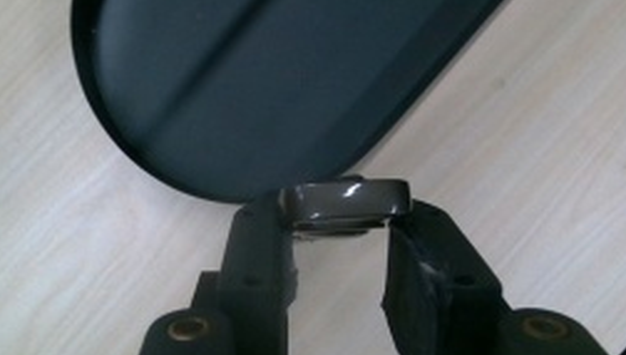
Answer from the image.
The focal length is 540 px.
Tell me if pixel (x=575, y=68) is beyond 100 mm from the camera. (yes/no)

yes

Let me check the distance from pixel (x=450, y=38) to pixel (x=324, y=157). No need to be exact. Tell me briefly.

Around 88 mm.

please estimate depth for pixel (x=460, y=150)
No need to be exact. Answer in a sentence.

The camera is 281 mm from pixel (x=460, y=150).

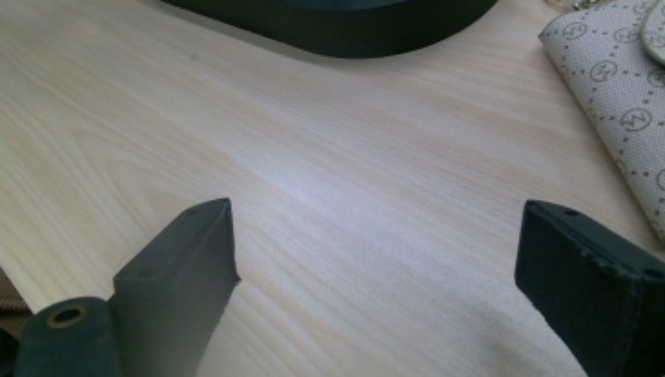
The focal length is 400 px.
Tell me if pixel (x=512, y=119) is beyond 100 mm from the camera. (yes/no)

yes

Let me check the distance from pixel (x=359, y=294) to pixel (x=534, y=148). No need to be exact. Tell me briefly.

Around 92 mm.

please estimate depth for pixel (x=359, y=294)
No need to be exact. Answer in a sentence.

The camera is 146 mm from pixel (x=359, y=294).

